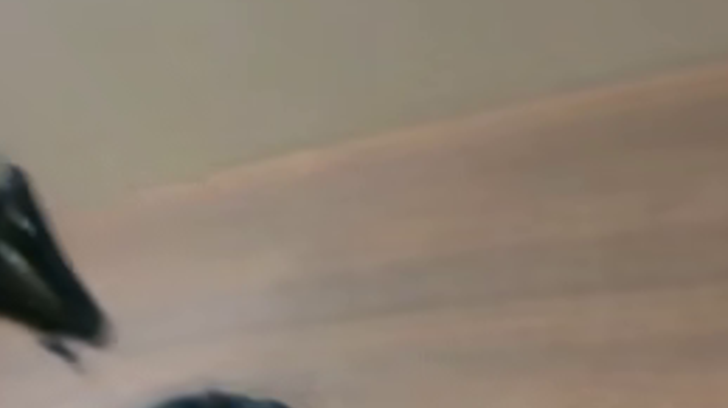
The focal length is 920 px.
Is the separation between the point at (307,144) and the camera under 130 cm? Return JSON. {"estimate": true}
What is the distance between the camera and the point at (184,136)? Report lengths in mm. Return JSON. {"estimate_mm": 783}
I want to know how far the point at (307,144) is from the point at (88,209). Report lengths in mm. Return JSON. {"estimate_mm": 220}
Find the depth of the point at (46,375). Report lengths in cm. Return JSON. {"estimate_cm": 58.9}
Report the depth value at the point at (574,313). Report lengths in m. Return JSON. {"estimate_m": 0.433}
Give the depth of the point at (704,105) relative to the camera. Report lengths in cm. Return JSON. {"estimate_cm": 54.4}
